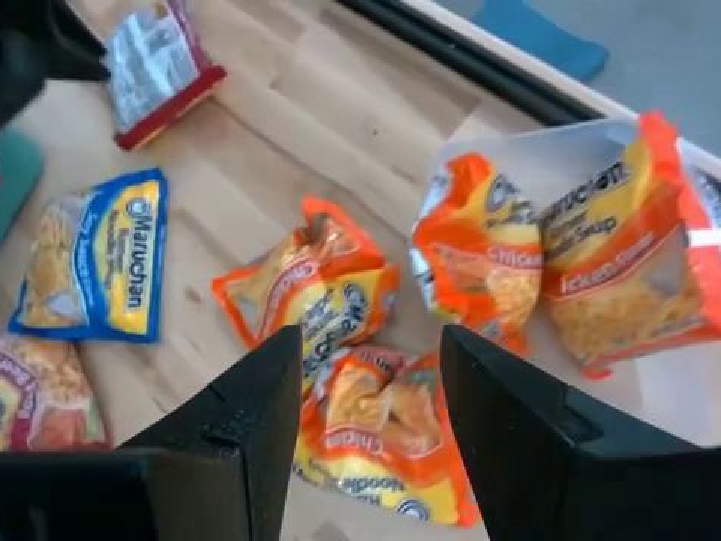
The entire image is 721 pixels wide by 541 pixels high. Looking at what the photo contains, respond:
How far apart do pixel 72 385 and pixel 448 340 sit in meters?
0.387

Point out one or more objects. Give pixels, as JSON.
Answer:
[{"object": "clear bin", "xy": [529, 158]}]

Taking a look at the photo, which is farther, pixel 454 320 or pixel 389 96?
pixel 389 96

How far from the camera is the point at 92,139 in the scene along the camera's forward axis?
1.519 ft

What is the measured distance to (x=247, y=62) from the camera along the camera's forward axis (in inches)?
17.33

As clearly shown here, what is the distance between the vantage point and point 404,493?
0.302 m

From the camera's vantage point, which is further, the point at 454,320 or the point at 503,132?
the point at 503,132

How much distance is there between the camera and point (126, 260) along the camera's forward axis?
1.295 feet

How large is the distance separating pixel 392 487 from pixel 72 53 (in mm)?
352

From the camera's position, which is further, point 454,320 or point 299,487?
point 299,487

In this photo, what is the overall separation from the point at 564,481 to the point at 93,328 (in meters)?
0.409

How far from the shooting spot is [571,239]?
28.4 centimetres

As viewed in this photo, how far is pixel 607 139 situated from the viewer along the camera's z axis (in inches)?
11.56

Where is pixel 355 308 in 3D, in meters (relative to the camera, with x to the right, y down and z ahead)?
(-0.004, 0.026, 0.330)

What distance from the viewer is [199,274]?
405 mm

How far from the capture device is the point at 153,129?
418 millimetres

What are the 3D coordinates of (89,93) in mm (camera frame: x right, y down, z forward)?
(-274, -178, 476)
